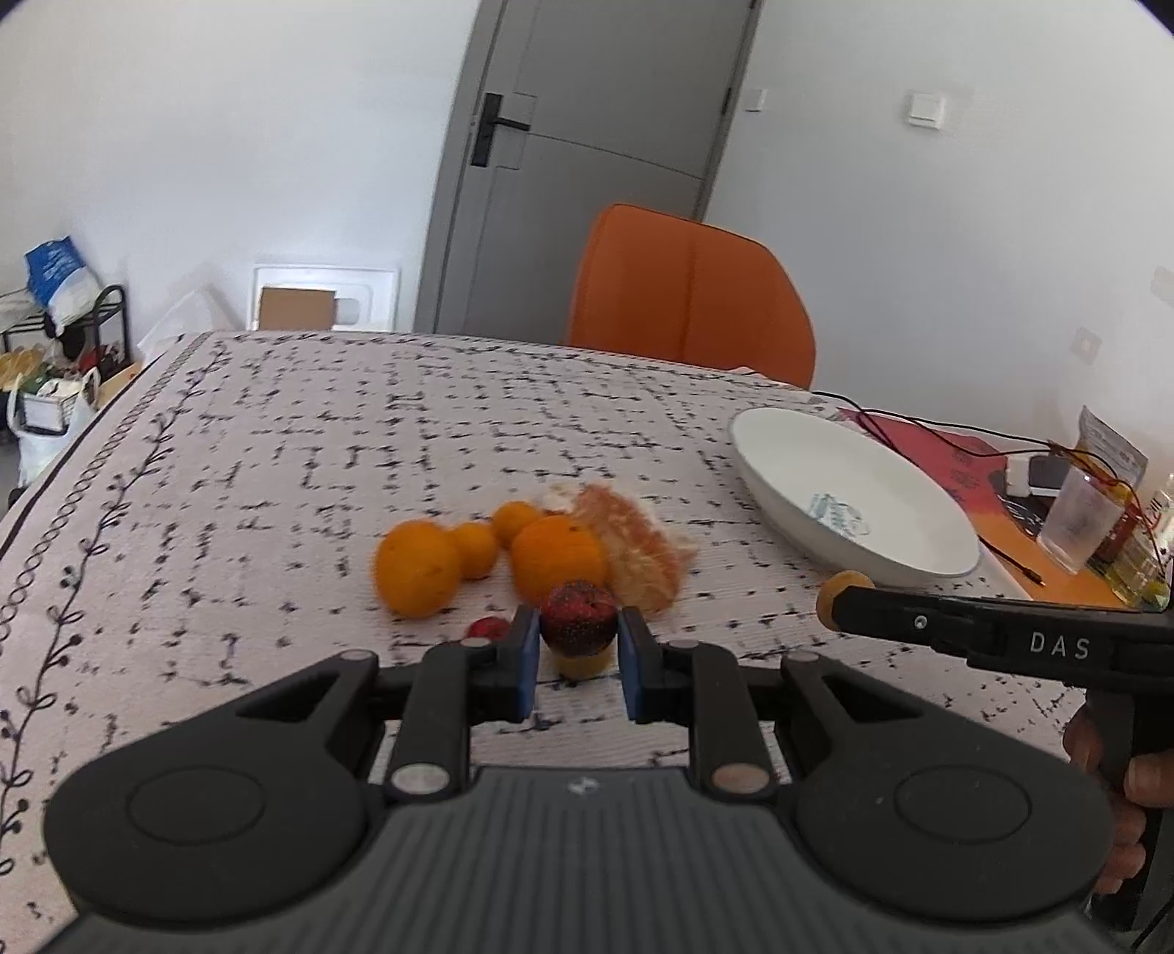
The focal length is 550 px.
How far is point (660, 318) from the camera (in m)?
0.82
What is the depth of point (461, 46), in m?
1.17
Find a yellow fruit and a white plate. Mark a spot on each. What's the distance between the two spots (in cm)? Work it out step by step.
Yellow fruit: pixel (417, 558), depth ~ 19.9 cm
White plate: pixel (862, 508), depth ~ 38.7 cm
Offset across the image ~ 28.1 cm
Depth offset = 38.7 - 19.9 = 18.8 cm
Distance = sqrt(offset across the image**2 + depth offset**2) = sqrt(28.1**2 + 18.8**2) = 33.8 cm
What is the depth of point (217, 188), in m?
1.17
